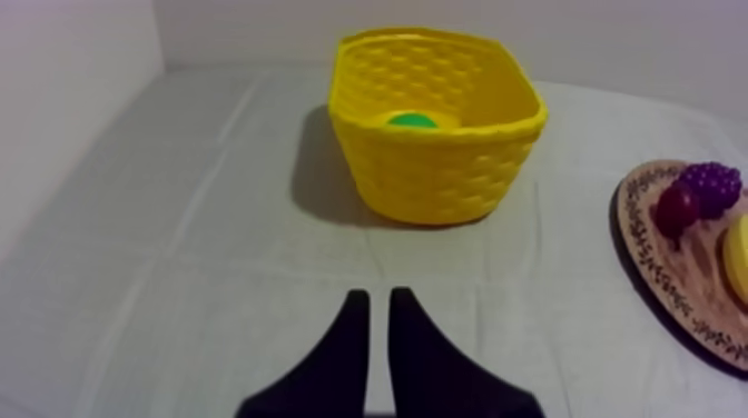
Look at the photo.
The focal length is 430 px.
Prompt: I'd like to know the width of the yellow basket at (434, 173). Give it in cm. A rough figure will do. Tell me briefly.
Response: The real width of the yellow basket at (434, 173) is roughly 17cm.

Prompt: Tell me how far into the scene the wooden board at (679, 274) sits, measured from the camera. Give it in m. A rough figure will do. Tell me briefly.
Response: The z-distance from the camera to the wooden board at (679, 274) is 0.35m.

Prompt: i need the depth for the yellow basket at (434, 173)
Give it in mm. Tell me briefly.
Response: The camera sees the yellow basket at (434, 173) at a depth of 341mm.

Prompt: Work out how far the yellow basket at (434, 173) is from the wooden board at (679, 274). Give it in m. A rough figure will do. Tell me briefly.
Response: Between the yellow basket at (434, 173) and the wooden board at (679, 274), the distance is 0.27m.

